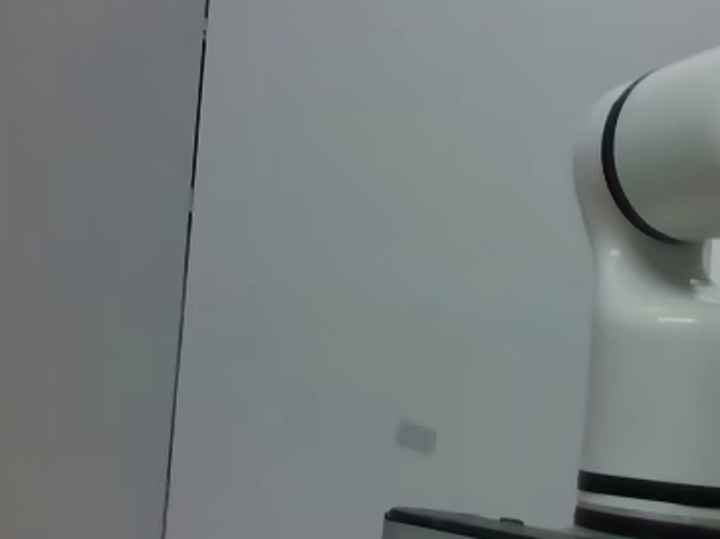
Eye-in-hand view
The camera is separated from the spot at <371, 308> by 0.927 meters.
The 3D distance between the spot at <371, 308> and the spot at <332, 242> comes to 0.061 meters.
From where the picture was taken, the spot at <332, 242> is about 0.942 meters away.
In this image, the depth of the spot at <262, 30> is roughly 0.978 meters.
